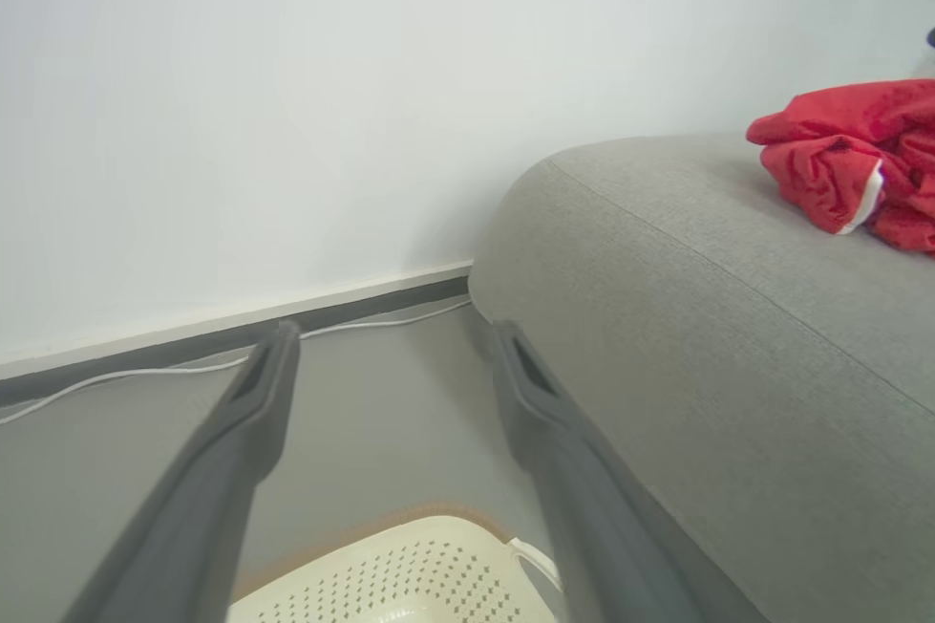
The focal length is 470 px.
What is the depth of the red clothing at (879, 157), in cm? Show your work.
True span ≈ 14.4 cm
Endpoints: (879, 81), (879, 238)
Span in the image = 238 - 81 = 157 px
Distance = focal length × true span / span in the image = 470 × 14.4 / 157 = 43.1 cm
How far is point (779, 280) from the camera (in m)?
0.386
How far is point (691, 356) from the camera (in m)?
0.418
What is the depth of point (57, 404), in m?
0.587
